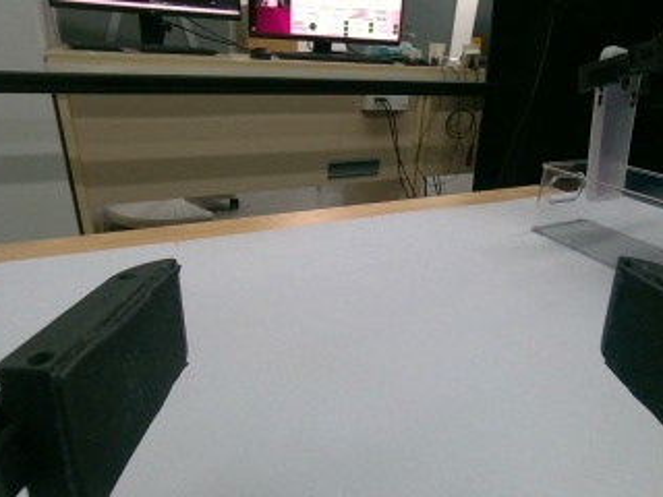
Where along the depth axis is the case at x=612, y=141, counting from the camera in cm? Approximately 43.2 cm.
How far into the scene is the tray at x=651, y=222, counting from the camera in cm? Approximately 38.7 cm.
Is the distance from the camera to point x=272, y=382 greater than the distance to point x=266, y=88? (yes/no) No.
